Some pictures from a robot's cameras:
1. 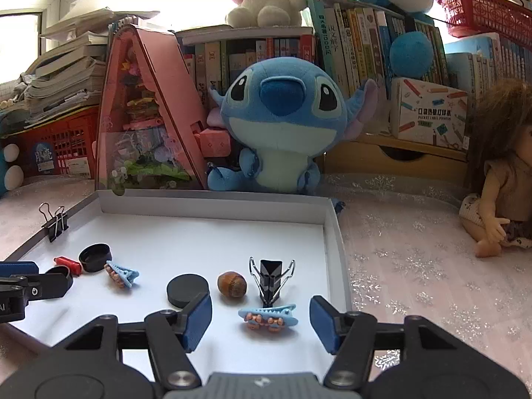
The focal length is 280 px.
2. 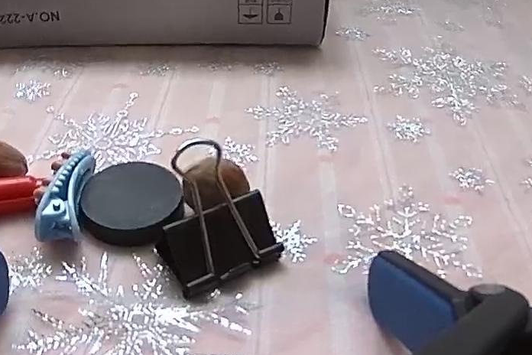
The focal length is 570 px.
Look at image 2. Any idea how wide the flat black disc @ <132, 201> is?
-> 3.3 centimetres
